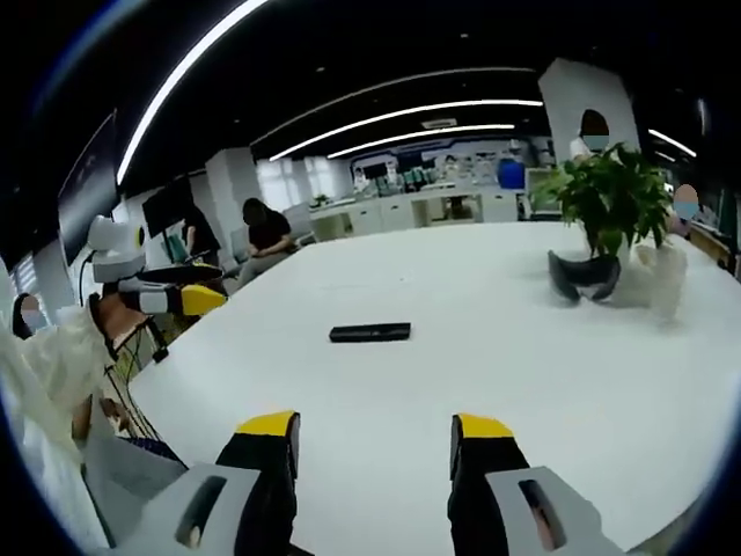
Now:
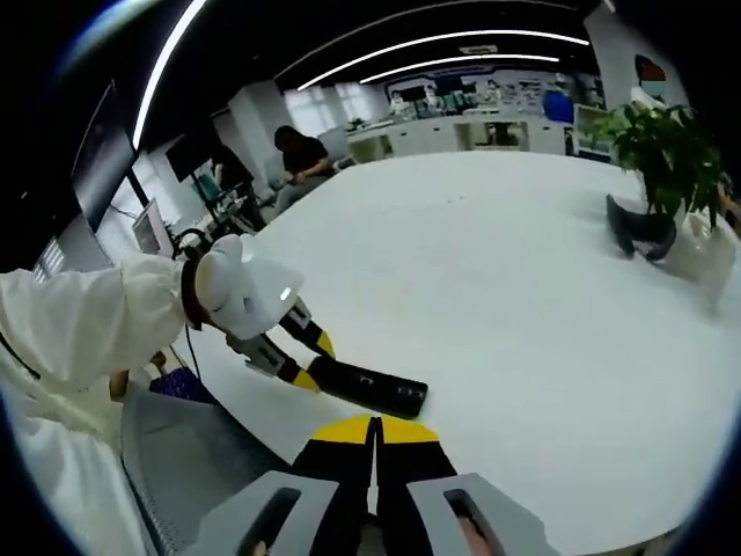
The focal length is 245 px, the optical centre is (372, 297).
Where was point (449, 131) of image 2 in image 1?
[407, 208]
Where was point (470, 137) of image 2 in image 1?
[427, 213]
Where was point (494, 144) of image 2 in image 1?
[450, 218]
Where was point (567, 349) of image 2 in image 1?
[519, 398]
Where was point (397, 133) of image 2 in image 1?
[358, 212]
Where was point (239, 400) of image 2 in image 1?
[200, 459]
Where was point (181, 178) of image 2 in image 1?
[152, 234]
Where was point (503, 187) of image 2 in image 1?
[453, 260]
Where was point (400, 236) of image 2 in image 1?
[355, 313]
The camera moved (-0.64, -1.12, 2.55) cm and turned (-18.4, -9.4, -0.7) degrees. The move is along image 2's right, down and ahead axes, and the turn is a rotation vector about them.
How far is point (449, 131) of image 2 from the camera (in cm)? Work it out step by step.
Same point in image 1: (407, 208)
Lens distortion: too large to triangulate
Estimated depth ≈ 191.7 cm
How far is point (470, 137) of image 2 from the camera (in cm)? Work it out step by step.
Same point in image 1: (427, 213)
Lens distortion: too large to triangulate
Estimated depth ≈ 236.5 cm
